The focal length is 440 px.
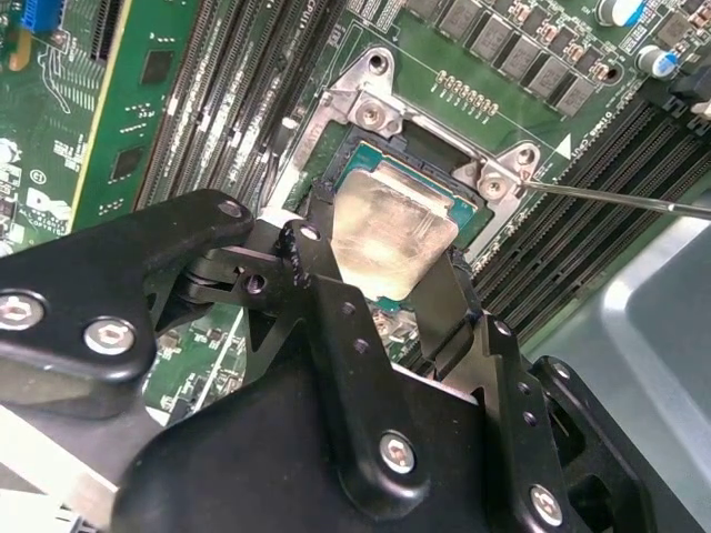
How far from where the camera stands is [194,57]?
0.125 m

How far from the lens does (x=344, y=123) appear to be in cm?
13.6

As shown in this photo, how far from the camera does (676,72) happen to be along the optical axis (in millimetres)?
122

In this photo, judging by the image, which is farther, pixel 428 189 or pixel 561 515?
pixel 428 189

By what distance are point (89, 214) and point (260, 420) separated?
94 mm

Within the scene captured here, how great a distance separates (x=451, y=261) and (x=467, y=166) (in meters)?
0.031

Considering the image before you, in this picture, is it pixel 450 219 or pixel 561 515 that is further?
pixel 450 219

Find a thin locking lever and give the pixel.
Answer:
[622, 199]

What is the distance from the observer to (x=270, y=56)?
0.126 meters

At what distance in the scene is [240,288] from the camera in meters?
0.103

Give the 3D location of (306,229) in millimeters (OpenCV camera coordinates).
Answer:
(-12, -9, 116)

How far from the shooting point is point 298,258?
0.331ft

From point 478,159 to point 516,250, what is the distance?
4.1 cm

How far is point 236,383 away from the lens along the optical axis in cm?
20.4

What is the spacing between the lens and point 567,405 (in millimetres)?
103

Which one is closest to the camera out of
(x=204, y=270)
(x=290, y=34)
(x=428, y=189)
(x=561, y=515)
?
(x=561, y=515)

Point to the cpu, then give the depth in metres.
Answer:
[394, 222], 0.144 metres

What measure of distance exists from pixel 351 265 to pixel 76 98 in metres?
0.101

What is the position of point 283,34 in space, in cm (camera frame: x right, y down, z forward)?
(-1.9, -6.4, 12.3)
